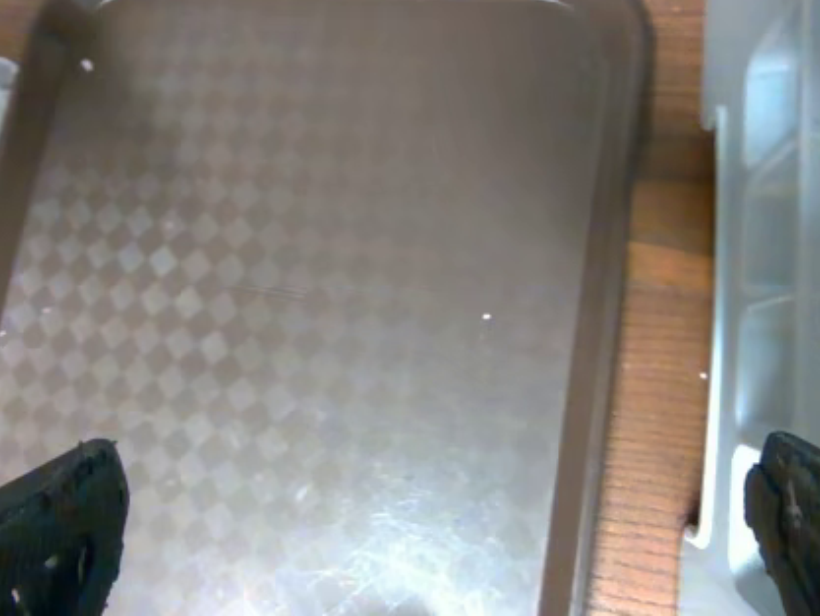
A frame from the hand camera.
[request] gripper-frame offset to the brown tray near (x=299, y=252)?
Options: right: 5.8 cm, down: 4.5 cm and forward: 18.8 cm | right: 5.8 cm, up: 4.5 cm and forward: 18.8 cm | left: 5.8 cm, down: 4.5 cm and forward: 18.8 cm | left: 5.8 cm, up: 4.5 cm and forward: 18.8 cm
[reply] left: 5.8 cm, down: 4.5 cm and forward: 18.8 cm
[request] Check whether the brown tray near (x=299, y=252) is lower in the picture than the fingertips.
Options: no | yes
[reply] no
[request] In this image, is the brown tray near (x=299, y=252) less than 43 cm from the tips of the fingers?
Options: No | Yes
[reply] Yes
